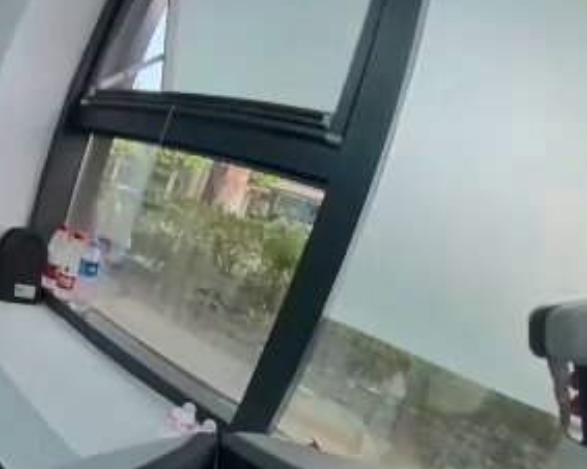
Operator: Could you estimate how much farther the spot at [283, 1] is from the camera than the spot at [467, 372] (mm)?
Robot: 296
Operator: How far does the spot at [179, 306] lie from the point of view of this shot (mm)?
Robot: 815
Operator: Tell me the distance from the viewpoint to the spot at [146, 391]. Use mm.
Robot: 652
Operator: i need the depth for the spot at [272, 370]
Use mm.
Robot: 558
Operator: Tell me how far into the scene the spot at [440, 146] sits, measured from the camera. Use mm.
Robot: 675
